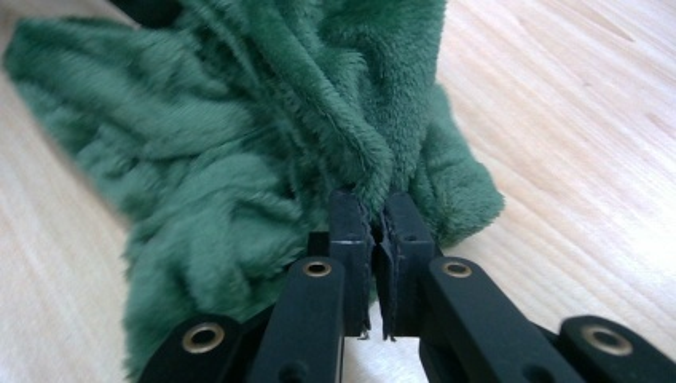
Camera distance of the cloth at pixel column 255, row 136, in millimeters? That's 122 mm.
Is pixel column 29, row 262 farther from the camera than pixel column 672, row 208? no
What depth would a depth sensor at the camera report for pixel column 99, row 78, in millimeters? Estimated at 107 mm.
Pixel column 51, row 24 closer than 40 mm to the lens? no
depth from camera for pixel column 37, row 227
(Unit: millimeters) Its depth is about 121 mm.
From where the camera is, is pixel column 608, row 286 the more distant one compared to pixel column 436, row 340? yes
What is the distance between pixel column 436, row 340 and the cloth at pixel column 255, row 136, measured point to point, in millimeters? They're about 87 mm apart.
Based on this photo, what's the distance between pixel column 672, row 208 and pixel column 51, row 24, in millimeters? My estimate is 259 mm.
